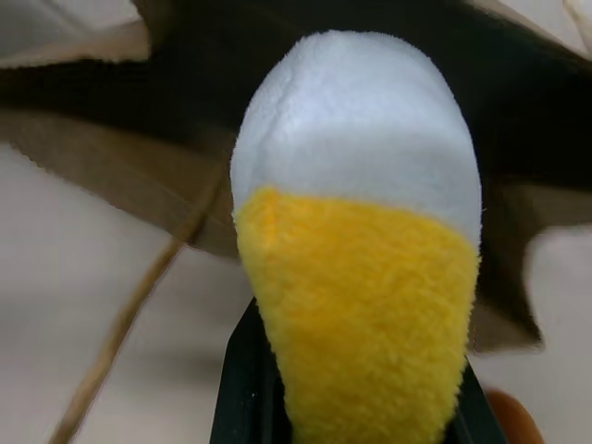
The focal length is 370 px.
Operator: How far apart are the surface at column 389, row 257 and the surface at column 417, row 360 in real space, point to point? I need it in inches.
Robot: 0.6 inches.
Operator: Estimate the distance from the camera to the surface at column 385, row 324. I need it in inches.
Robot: 2.0 inches.
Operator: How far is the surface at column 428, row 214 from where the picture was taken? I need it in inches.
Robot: 2.1 inches.
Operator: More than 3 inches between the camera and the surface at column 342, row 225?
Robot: Nope.
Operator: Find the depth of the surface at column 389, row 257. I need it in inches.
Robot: 2.1 inches.
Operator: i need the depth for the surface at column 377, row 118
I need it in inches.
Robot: 2.1 inches.
